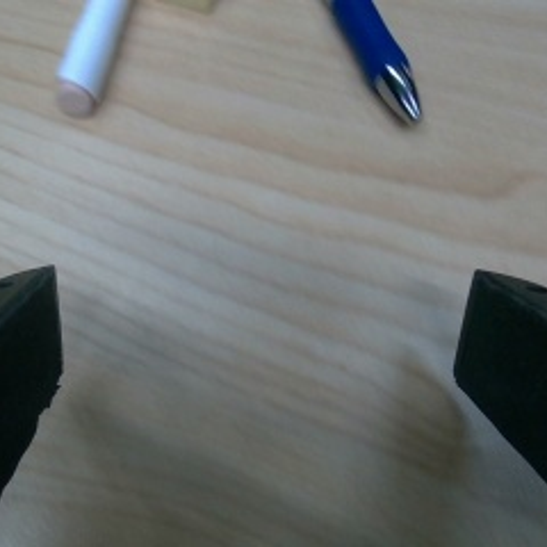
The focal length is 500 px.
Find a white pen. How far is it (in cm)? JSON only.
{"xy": [94, 42], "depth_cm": 14.5}
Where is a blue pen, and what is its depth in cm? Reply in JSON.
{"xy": [381, 60], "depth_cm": 14.0}
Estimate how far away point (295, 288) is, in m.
0.117
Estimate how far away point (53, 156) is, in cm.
13.9
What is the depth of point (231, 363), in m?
0.110
